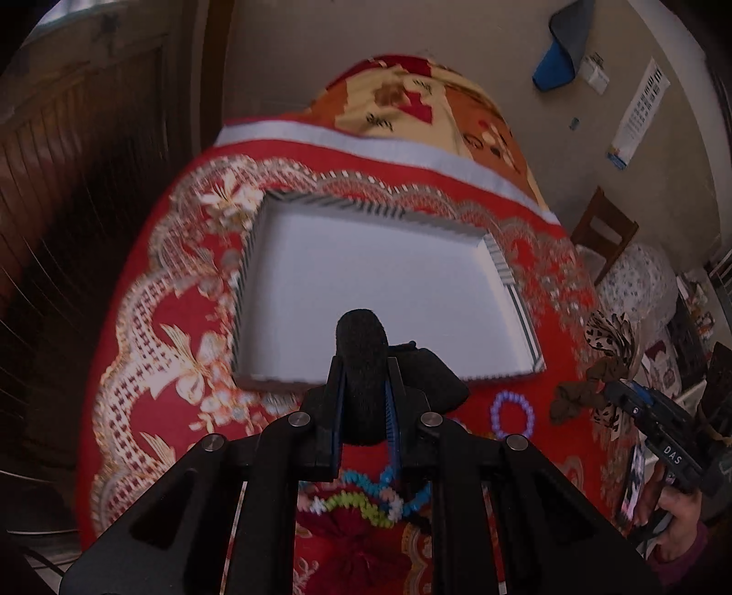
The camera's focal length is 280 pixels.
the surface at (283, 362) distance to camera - 23.3 cm
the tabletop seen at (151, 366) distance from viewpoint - 19.3 cm
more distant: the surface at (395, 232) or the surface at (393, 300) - The surface at (395, 232)
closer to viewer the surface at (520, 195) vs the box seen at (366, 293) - The box seen at (366, 293)
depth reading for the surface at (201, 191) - 31.1 cm
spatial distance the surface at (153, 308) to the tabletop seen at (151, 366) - 6.1 cm
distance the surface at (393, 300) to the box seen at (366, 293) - 3.0 cm
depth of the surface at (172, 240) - 26.8 cm
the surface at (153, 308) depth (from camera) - 22.1 cm
